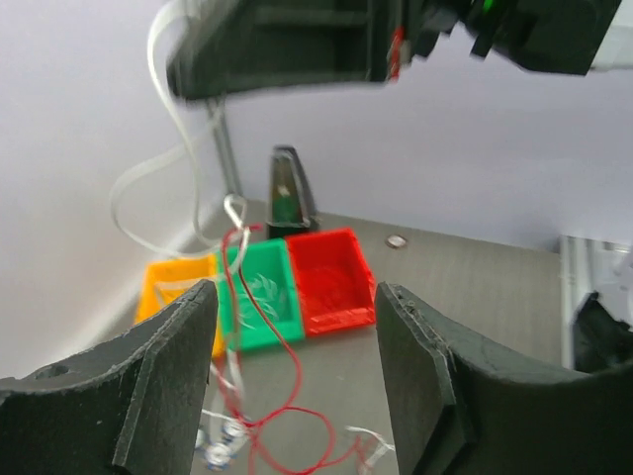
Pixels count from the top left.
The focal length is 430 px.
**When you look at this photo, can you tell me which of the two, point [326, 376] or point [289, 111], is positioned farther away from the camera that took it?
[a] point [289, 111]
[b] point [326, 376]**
[a]

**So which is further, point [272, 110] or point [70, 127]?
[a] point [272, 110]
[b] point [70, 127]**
[a]

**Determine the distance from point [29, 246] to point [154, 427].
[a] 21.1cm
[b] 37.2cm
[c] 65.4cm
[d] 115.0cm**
[c]

